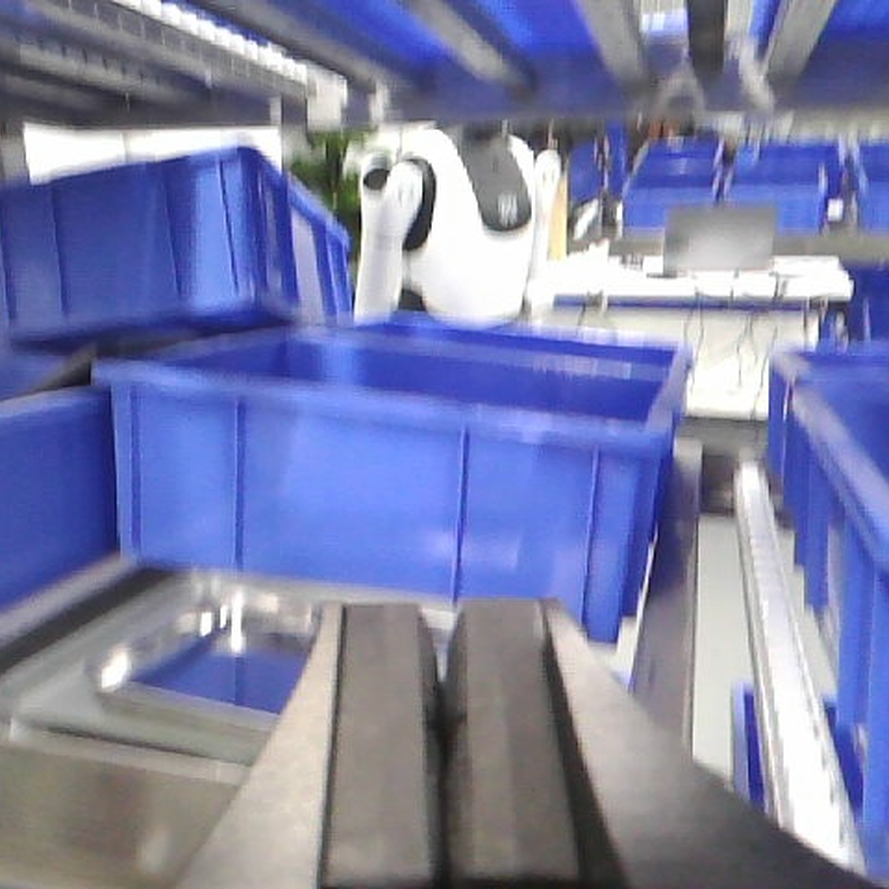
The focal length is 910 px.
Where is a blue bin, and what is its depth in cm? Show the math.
Position in the image: (391, 454)
Edge pixels: (113, 429), (661, 493)
Size in pixels = √((661 − 113)² + (493 − 429)²) = 552 px
Actual size ≈ 45.3 cm
Depth = focal length × actual size / size in pixels = 910 × 45.3 / 552 = 74.7 cm
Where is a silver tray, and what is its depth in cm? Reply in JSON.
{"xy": [169, 652], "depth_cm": 65.9}
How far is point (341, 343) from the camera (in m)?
1.051
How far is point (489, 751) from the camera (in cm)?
9.0
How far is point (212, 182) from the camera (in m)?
1.024
